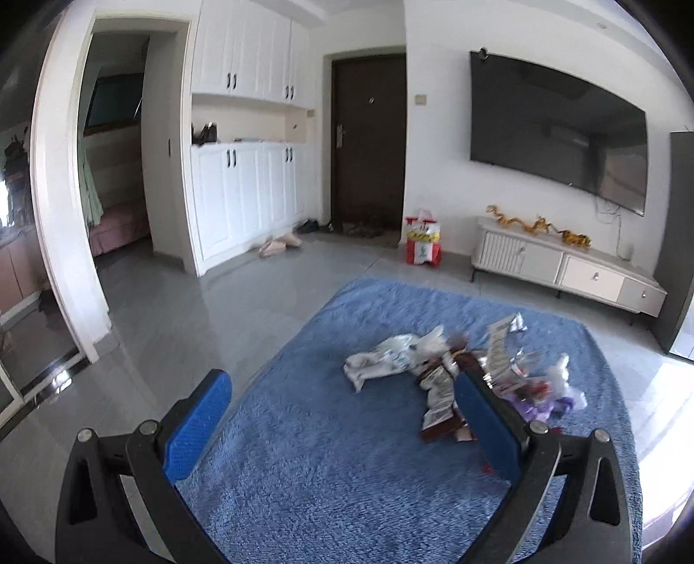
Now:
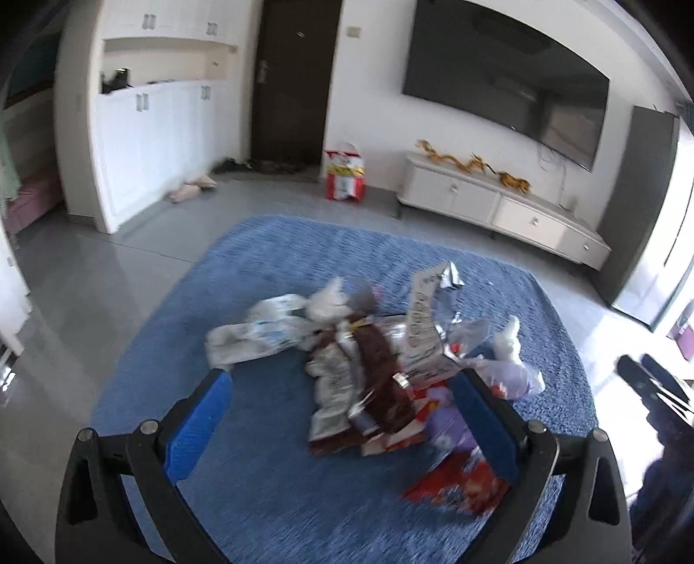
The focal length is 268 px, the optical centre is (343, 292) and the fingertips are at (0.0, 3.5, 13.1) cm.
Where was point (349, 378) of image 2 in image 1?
[450, 389]
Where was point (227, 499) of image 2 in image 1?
[357, 470]
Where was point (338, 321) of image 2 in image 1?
[442, 353]
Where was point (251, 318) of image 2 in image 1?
[381, 349]
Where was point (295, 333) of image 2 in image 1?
[412, 361]
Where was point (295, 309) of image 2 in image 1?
[411, 344]
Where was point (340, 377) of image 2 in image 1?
[444, 389]
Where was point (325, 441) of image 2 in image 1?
[434, 428]
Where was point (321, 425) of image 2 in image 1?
[431, 418]
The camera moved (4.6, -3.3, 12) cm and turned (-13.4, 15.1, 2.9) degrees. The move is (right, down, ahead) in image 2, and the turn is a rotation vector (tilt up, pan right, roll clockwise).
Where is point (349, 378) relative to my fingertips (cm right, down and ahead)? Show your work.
In image 1: (450, 389)
Lens distortion: too large to triangulate
Depth by eye ≈ 21.0 cm
Right of the camera ≈ 0.5 cm
Down from the camera ≈ 7.0 cm
From the fingertips = (right, down, depth) - fingertips = (0.5, 7.0, 21.0) - (0.0, 3.5, 13.1) = (0.5, 3.5, 7.9) cm
Between the fingers? no
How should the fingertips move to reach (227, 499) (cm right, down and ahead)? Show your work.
In image 1: (357, 470)
Lens distortion: too large to triangulate
Depth by eye ≈ 14.6 cm
Right of the camera ≈ -9.0 cm
Down from the camera ≈ 16.0 cm
From the fingertips = (right, down, depth) - fingertips = (-9.0, 16.0, 14.6) - (0.0, 3.5, 13.1) = (-9.0, 12.5, 1.5) cm
Between the fingers? no
